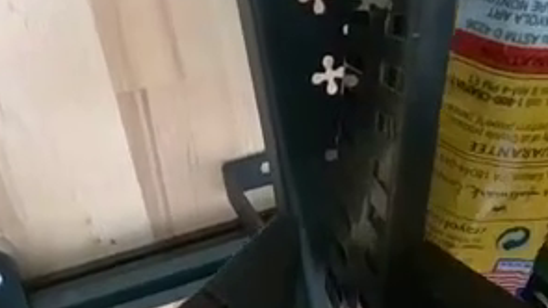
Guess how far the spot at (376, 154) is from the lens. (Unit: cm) It's 10 centimetres away.
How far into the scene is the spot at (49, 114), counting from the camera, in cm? That's 24 centimetres.
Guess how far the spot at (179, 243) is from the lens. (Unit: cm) Maybe 26 centimetres.
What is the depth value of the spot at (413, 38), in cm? Looks like 8 centimetres.
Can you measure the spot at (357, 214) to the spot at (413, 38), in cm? It comes to 3 centimetres.
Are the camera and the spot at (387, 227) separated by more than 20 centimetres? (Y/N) N.
